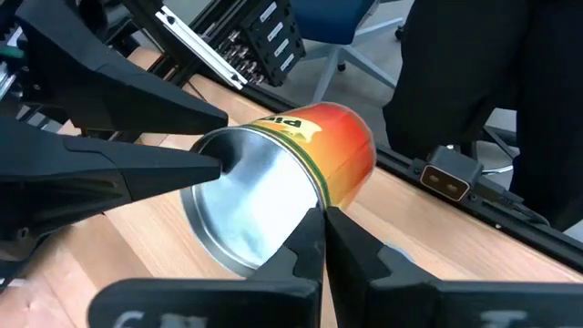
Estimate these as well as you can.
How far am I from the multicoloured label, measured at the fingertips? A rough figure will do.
Estimated at 42 mm.
